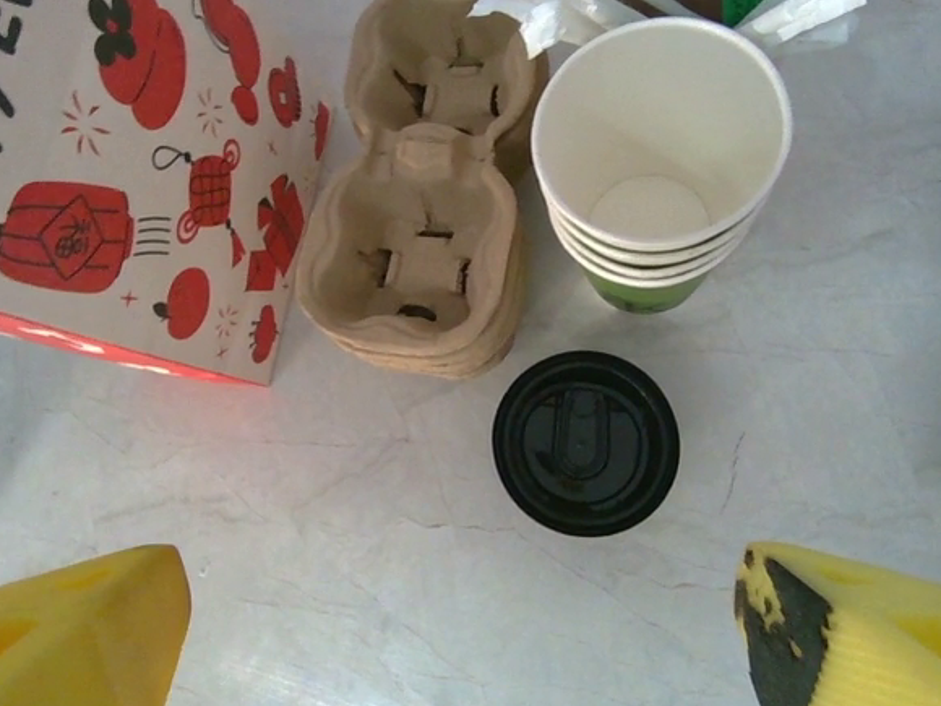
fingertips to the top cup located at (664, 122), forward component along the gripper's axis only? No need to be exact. 9 inches
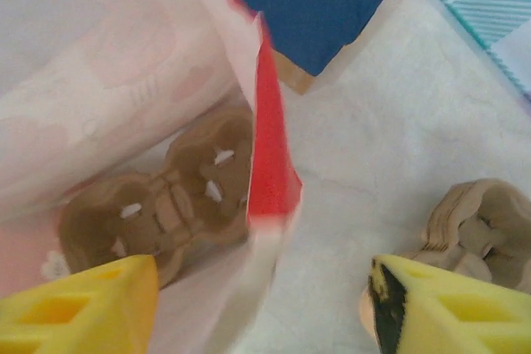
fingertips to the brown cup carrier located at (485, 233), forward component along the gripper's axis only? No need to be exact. 9 inches
